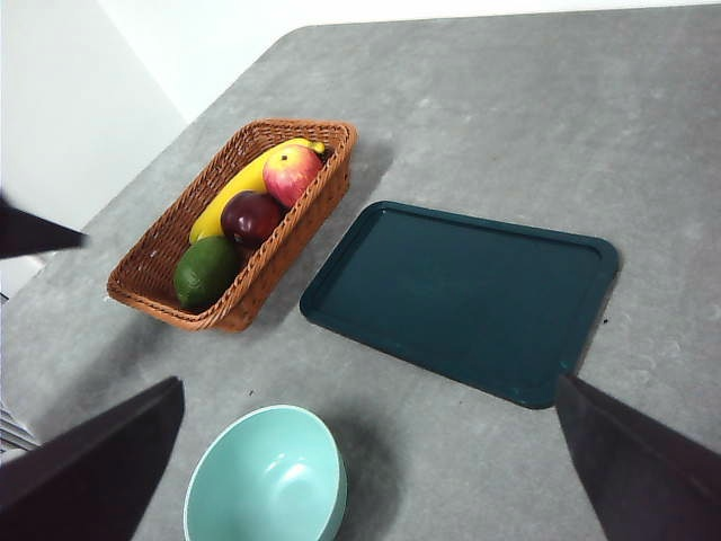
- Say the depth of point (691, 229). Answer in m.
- Estimated at 0.418 m.
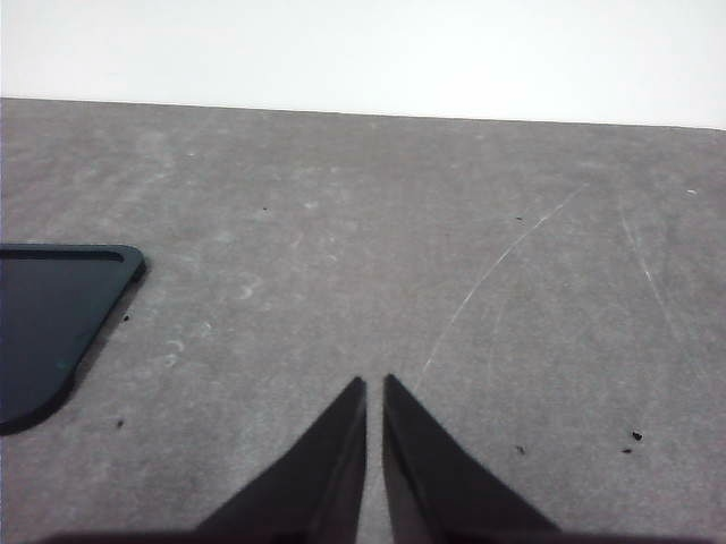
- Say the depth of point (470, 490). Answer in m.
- Estimated at 0.074 m.
